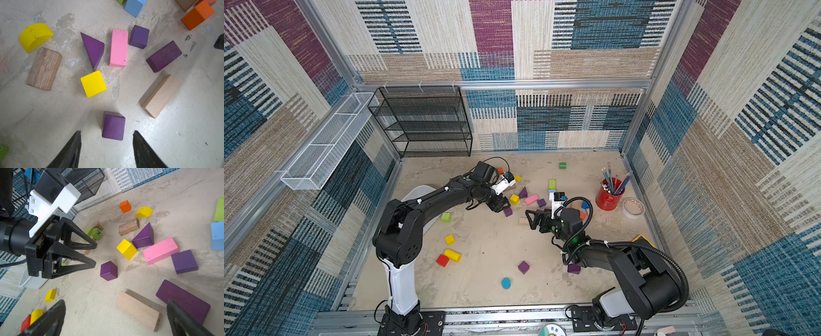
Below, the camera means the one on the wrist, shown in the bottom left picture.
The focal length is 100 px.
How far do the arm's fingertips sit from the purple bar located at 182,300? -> 0.102 meters
